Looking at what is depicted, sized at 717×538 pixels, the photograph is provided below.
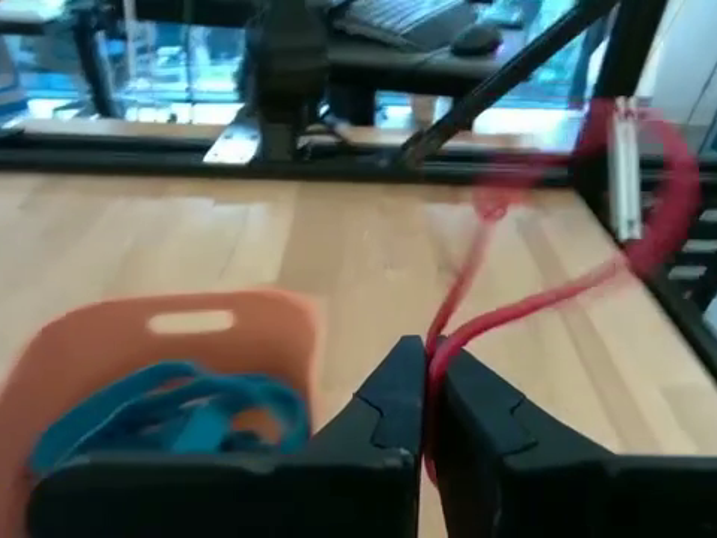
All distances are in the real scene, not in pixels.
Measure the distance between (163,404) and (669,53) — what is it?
3.516 meters

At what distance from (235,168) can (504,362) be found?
36.7 cm

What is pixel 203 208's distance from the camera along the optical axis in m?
0.505

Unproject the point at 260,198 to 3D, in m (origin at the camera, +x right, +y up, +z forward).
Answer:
(-0.104, 0.076, 0.525)

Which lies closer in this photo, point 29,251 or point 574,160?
point 29,251

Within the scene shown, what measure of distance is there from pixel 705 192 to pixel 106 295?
2.108ft

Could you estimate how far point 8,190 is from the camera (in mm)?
524

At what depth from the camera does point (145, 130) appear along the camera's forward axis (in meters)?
0.647

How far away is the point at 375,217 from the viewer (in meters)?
0.500

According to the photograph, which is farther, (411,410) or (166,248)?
(166,248)

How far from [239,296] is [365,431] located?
22.7 centimetres

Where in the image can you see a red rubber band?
(675, 203)

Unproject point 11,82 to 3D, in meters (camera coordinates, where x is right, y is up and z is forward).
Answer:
(-2.021, 1.084, 2.898)

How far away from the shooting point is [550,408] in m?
0.312

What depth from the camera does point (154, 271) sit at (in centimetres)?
42.1

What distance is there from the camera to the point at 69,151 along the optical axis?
1.891 feet

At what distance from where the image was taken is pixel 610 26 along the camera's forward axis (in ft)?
1.566
